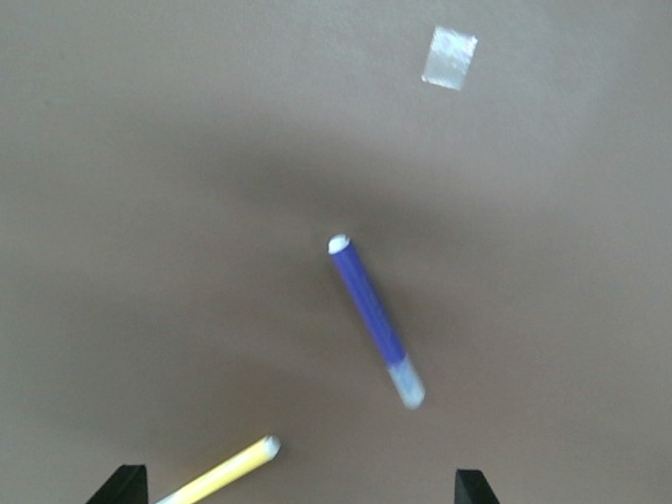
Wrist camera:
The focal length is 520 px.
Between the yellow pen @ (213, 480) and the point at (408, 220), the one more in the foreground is the point at (408, 220).
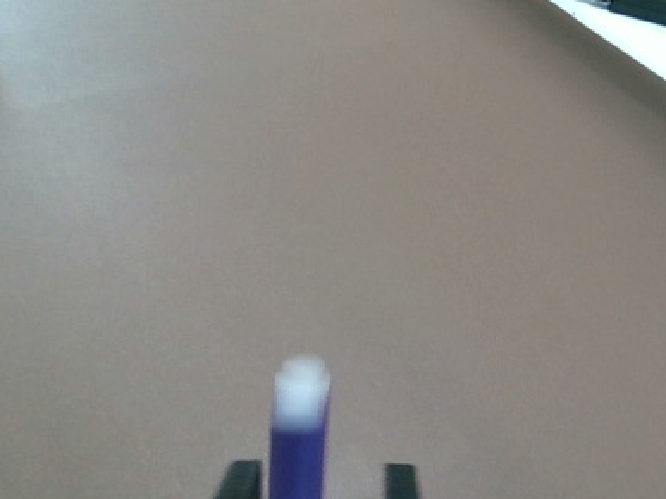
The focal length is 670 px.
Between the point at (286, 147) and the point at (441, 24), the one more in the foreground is the point at (286, 147).
